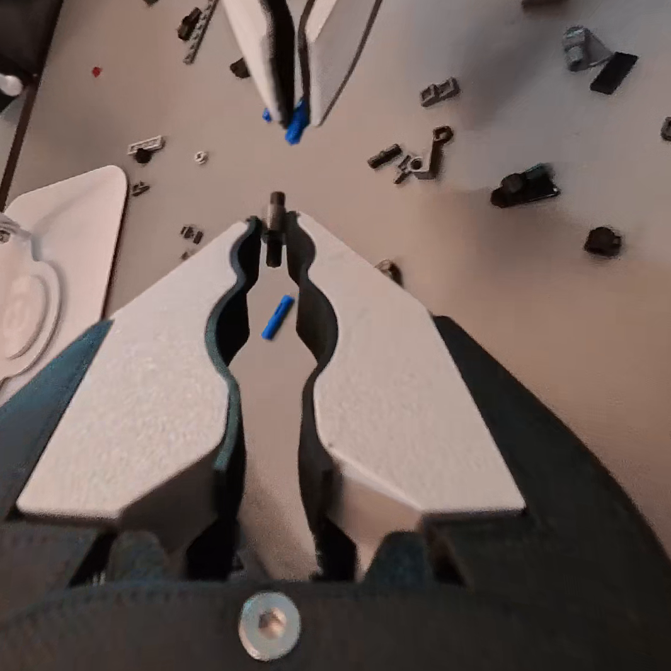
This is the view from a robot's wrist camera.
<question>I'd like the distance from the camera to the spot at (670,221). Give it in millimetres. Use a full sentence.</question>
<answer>The depth of the spot at (670,221) is 184 millimetres.</answer>
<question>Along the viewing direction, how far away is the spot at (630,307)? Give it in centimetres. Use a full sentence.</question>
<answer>The spot at (630,307) appears at a camera distance of 18.5 centimetres.</answer>
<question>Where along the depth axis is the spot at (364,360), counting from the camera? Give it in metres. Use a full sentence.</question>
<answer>In this image, the depth of the spot at (364,360) is roughly 0.088 metres.</answer>
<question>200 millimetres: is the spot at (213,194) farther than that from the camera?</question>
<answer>yes</answer>
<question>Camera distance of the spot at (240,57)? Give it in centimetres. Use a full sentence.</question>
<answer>From the viewpoint of this photo, the spot at (240,57) is 29.8 centimetres away.</answer>
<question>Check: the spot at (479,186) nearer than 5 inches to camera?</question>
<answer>no</answer>
